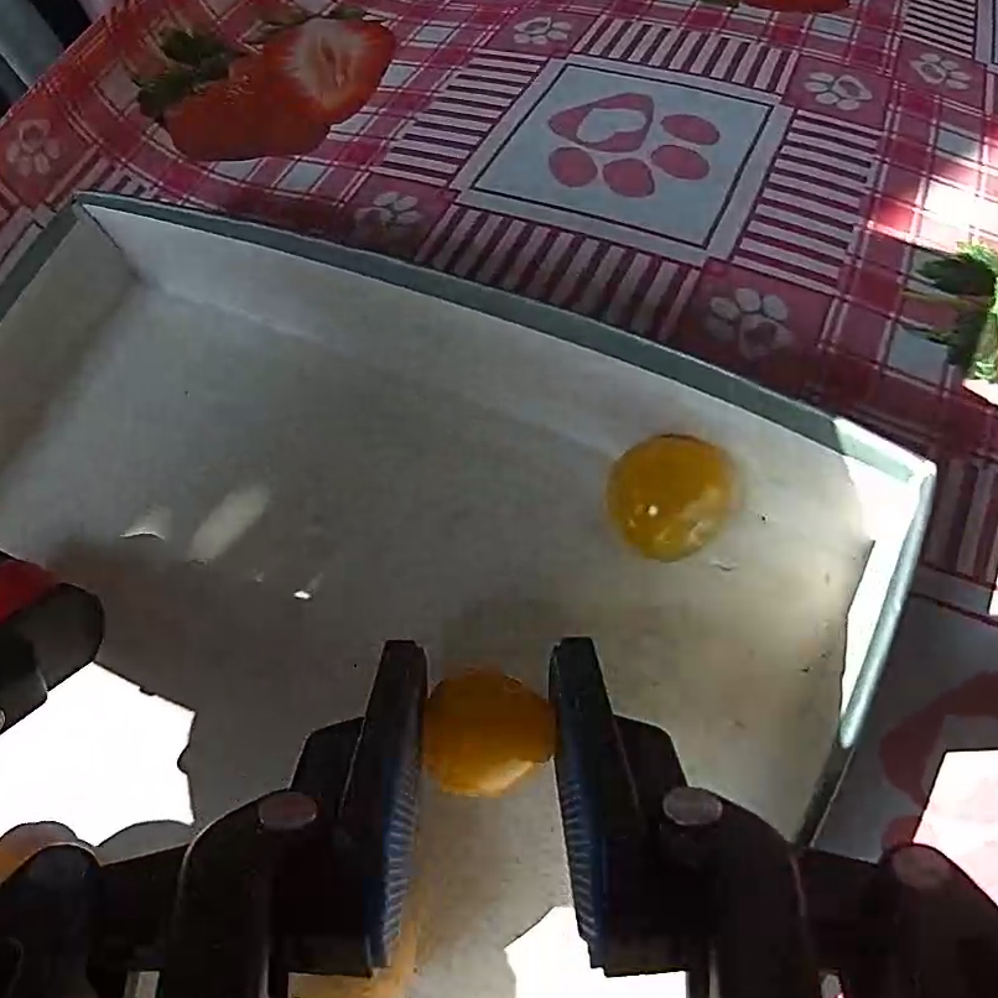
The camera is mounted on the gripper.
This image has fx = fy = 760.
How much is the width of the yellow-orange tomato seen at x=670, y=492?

2.2 centimetres

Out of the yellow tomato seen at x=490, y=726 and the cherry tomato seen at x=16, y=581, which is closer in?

the yellow tomato

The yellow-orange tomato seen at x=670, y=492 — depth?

12.6 centimetres

